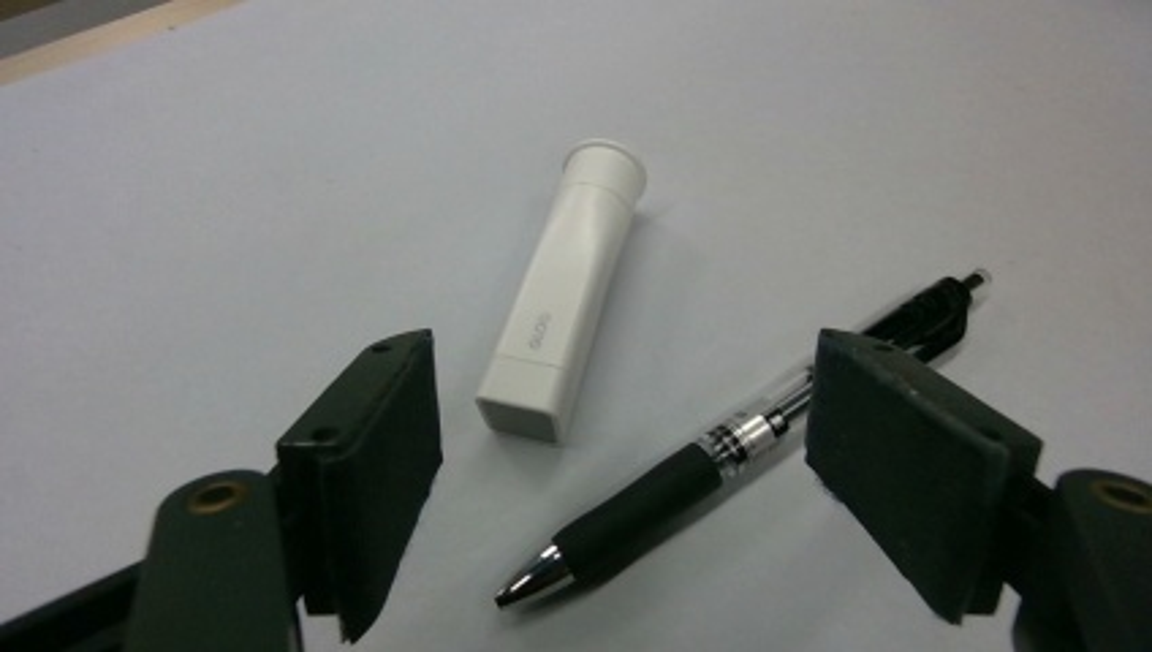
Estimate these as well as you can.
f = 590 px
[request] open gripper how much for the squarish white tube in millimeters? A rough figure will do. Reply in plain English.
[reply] Somewhere near 22 mm.
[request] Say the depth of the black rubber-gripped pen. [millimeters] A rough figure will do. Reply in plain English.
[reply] That's 134 mm.
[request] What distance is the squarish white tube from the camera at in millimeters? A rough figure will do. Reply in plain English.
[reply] It's about 145 mm away.
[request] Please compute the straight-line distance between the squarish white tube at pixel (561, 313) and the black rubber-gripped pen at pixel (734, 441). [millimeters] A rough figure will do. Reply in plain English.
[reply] 51 mm
